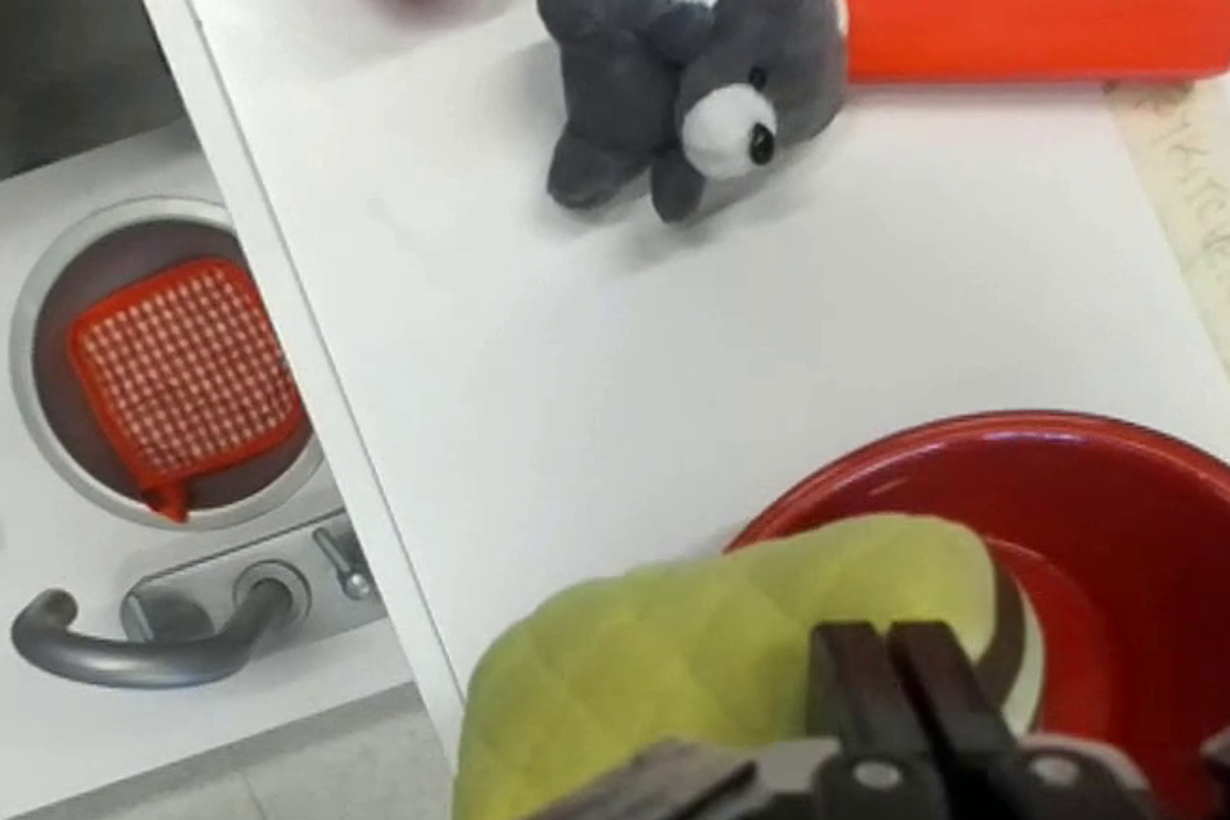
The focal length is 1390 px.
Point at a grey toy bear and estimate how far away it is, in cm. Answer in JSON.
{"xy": [701, 82], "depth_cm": 27.2}
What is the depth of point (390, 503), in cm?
32.6
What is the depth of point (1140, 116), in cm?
31.7
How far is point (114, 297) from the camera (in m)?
0.695
